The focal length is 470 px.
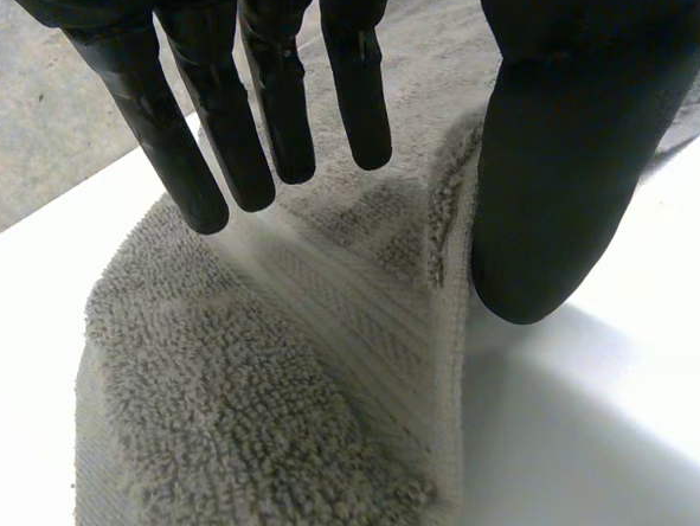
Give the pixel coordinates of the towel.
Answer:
(269, 392)

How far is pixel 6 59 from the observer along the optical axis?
507 mm

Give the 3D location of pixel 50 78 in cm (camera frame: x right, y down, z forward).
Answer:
(-34.4, -21.2, 53.1)

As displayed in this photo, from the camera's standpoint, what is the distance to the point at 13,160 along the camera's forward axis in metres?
0.538

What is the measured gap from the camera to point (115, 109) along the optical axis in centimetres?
57.3

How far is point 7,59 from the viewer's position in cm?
50.8

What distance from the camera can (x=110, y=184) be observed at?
528 millimetres

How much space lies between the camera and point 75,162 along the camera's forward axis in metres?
0.568

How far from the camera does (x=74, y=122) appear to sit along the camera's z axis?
21.87 inches

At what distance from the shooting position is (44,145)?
54.8 cm
